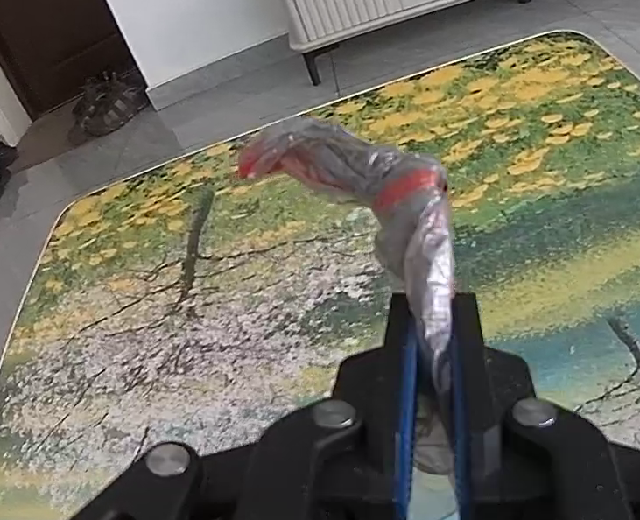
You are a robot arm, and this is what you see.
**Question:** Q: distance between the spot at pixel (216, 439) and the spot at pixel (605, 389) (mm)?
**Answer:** 205 mm

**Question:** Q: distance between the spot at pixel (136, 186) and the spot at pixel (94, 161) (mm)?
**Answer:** 1435 mm

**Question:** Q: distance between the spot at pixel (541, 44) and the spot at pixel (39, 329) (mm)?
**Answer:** 525 mm

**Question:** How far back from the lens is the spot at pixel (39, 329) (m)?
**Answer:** 0.425 m

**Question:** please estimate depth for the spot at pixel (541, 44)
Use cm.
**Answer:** 44.1 cm

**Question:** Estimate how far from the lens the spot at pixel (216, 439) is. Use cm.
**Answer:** 29.0 cm

